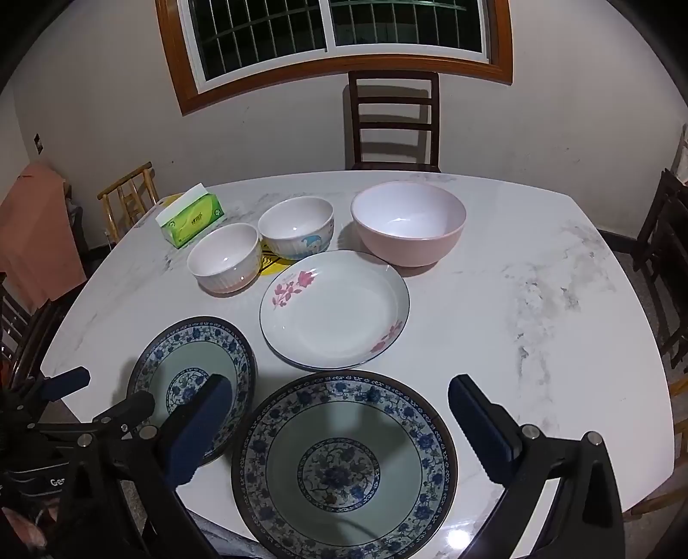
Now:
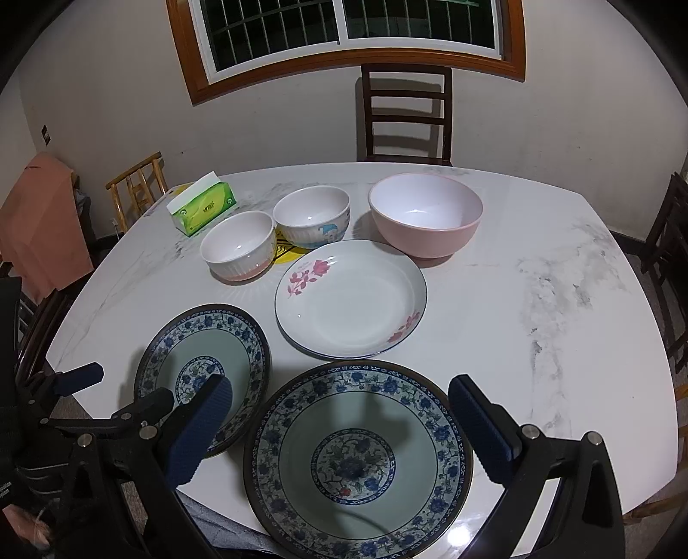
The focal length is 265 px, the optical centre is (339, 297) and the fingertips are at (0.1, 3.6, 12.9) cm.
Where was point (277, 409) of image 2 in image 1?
[263, 419]
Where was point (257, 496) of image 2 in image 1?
[246, 504]
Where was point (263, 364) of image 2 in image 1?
[249, 375]
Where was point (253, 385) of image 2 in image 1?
[240, 396]
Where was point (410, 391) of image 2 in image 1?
[394, 401]
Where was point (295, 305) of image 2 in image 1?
[280, 317]
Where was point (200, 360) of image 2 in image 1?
[189, 371]
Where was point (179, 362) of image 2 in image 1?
[169, 373]
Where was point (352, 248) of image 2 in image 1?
[336, 259]
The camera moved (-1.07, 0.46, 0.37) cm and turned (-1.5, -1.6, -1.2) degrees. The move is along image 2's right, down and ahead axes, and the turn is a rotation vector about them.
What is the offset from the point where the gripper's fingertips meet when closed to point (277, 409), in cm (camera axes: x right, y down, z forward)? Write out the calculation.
Match in image 1: (263, 419)
Lens distortion: too large to triangulate
Estimated depth ≈ 22.5 cm
Right of the camera ≈ -5.7 cm
Down from the camera ≈ 10.4 cm
From the fingertips = (right, down, depth) - fingertips = (-5.7, 10.4, 22.5) - (0.1, 3.6, 12.9) = (-5.8, 6.8, 9.6) cm
Between the fingers? no
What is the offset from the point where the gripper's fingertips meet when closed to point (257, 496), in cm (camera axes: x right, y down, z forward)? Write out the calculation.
Match in image 1: (246, 504)
Lens distortion: too large to triangulate
Estimated depth ≈ 17.1 cm
Right of the camera ≈ -7.0 cm
Down from the camera ≈ 17.0 cm
From the fingertips = (right, down, depth) - fingertips = (-7.0, 17.0, 17.1) - (0.1, 3.6, 12.9) = (-7.1, 13.4, 4.2) cm
Between the fingers? no
